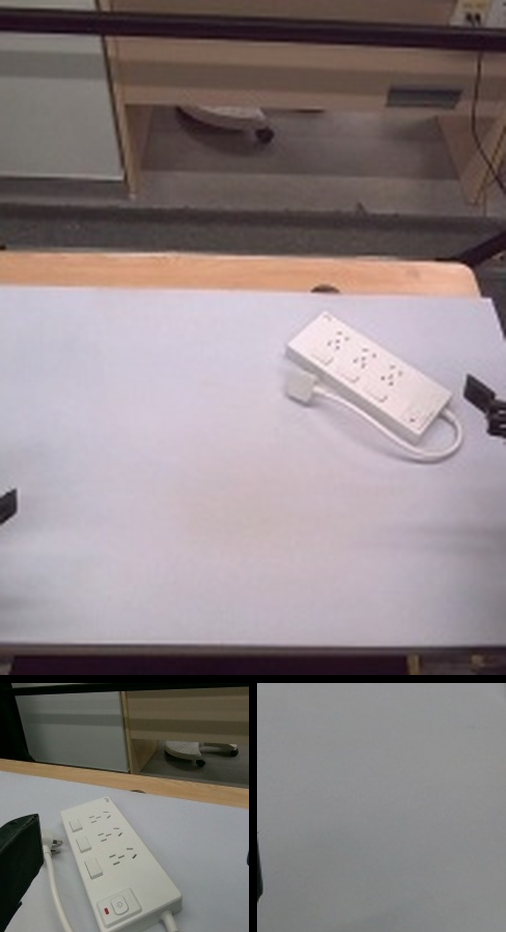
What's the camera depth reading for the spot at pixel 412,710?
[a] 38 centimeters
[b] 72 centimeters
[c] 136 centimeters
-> a
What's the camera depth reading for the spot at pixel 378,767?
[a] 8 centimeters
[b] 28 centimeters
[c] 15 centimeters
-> b
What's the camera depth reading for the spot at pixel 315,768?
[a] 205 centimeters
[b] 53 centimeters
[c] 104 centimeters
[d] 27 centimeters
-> d
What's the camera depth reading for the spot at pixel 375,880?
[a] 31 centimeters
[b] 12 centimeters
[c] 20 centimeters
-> c
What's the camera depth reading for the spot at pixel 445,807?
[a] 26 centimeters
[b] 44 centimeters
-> a
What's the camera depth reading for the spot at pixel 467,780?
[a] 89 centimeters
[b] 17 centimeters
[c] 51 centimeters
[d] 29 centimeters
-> d
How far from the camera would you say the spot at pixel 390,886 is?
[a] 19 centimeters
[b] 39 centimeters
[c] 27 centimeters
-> a
